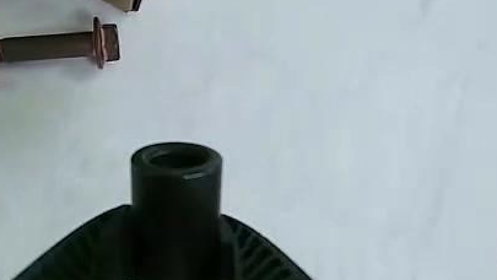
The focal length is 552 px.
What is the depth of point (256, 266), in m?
0.12
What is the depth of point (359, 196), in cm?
24.5
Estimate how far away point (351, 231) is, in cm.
24.2
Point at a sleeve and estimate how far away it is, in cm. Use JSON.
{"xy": [175, 192], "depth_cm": 12.0}
